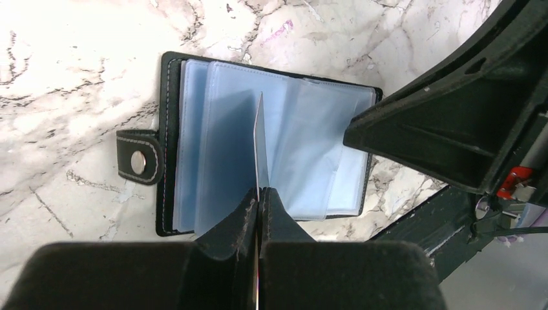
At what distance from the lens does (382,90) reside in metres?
0.224

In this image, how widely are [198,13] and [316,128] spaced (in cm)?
10.0

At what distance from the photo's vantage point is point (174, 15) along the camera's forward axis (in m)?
0.143

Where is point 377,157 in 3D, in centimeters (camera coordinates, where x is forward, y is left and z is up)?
(24.0, -8.7, 0.0)

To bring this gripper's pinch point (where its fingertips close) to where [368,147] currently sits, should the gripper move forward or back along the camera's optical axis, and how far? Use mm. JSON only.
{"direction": "forward", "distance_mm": 26}

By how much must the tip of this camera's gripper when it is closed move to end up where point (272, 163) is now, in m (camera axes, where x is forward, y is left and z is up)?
(0.037, -0.004, 0.016)

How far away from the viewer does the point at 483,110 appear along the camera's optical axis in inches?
5.28

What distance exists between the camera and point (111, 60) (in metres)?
0.135

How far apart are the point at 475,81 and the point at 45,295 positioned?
161 millimetres

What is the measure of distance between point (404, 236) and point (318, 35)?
0.217 metres

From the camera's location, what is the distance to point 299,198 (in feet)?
0.656

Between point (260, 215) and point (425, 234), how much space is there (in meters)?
0.268

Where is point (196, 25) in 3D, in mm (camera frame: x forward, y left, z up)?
(149, 43, 71)

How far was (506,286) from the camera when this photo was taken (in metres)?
0.444

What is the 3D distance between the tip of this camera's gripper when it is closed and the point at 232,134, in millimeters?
42

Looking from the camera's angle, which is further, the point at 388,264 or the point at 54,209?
the point at 54,209

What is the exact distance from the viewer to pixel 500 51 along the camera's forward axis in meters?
0.115

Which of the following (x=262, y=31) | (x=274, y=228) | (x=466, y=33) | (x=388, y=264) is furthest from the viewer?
(x=466, y=33)

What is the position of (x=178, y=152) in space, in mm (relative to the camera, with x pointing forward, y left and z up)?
(156, 55, 3)

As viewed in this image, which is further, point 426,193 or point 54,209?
point 426,193

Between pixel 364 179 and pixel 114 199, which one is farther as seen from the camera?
pixel 364 179

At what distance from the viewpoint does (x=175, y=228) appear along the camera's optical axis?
0.544ft

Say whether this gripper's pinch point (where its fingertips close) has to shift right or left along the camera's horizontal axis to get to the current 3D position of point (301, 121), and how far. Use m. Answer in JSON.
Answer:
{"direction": "right", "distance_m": 0.024}

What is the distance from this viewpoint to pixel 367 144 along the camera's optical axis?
0.571 feet

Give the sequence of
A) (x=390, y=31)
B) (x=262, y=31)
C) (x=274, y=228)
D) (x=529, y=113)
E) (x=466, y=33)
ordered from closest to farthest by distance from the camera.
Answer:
(x=274, y=228), (x=529, y=113), (x=262, y=31), (x=390, y=31), (x=466, y=33)

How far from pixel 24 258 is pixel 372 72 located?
0.795ft

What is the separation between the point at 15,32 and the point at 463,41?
323 mm
